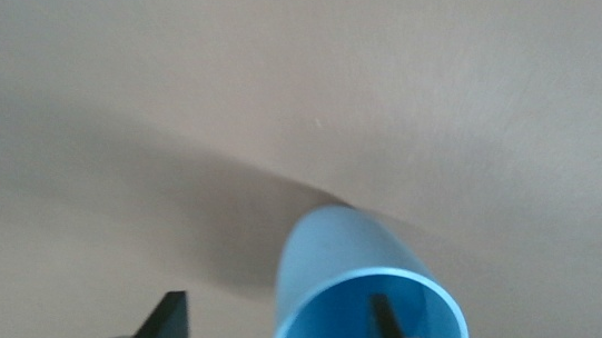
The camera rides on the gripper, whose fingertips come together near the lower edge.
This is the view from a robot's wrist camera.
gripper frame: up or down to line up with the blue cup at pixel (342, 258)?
Up.

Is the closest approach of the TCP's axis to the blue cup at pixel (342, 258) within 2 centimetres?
No.

